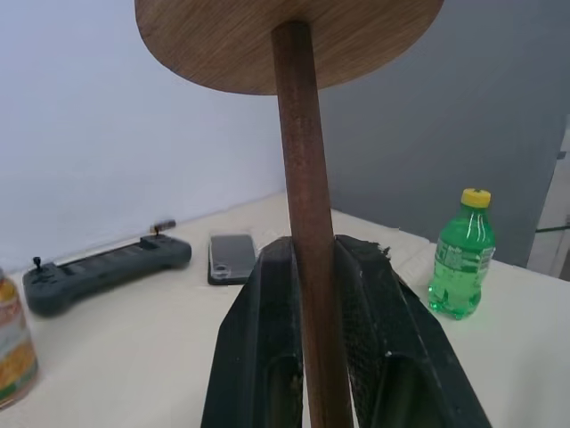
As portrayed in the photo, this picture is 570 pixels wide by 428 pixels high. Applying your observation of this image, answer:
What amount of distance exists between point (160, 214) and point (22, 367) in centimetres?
42.6

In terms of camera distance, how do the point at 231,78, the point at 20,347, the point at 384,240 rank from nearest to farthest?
1. the point at 231,78
2. the point at 20,347
3. the point at 384,240

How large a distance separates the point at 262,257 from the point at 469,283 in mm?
406

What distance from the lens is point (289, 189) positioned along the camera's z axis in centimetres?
9.9

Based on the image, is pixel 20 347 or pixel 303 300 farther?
pixel 20 347

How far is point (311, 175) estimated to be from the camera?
0.095m

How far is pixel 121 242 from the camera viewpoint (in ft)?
2.180

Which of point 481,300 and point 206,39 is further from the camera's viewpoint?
point 481,300

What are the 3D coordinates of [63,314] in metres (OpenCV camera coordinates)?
(-0.280, 0.126, 0.444)

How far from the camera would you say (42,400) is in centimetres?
31.8

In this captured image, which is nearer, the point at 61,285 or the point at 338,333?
the point at 338,333

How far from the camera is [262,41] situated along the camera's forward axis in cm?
11.1

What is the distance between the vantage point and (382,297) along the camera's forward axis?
0.221 ft

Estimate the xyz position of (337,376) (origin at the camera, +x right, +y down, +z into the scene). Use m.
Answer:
(0.014, 0.042, 0.091)

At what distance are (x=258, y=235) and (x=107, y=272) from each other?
28.0 centimetres

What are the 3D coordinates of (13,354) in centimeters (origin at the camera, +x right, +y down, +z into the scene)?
(-23.4, 12.0, 30.2)

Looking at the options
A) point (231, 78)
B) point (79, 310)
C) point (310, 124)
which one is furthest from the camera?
point (79, 310)

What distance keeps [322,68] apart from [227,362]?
11.1 centimetres

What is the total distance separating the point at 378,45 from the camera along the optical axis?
0.392 feet

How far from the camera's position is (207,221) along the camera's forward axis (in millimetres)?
763

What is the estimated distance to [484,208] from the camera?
1.291 ft

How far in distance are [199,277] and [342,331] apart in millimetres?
479

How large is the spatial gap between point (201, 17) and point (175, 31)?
11mm
